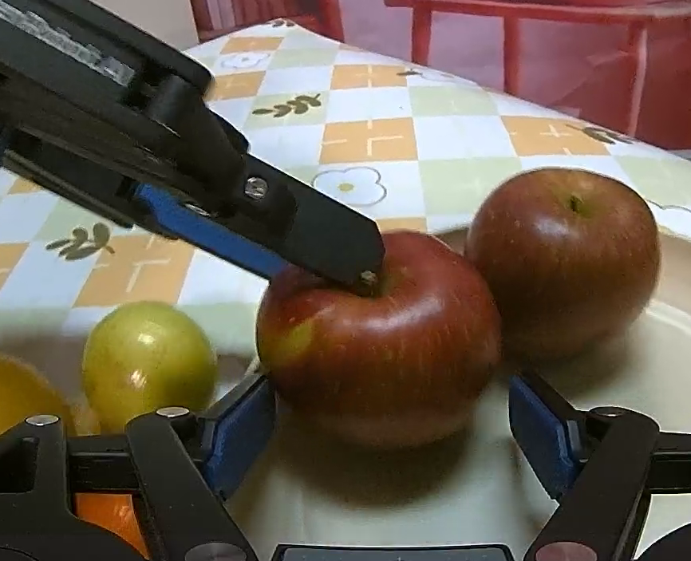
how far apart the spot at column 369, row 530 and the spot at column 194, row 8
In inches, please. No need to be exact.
around 30 inches

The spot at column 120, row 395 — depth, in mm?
around 169 millimetres

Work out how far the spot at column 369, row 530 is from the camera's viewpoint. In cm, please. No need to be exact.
around 16 centimetres

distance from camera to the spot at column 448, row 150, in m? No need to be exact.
around 0.32 metres

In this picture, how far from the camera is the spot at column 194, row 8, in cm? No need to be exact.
around 75 centimetres

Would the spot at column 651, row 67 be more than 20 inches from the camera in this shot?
yes

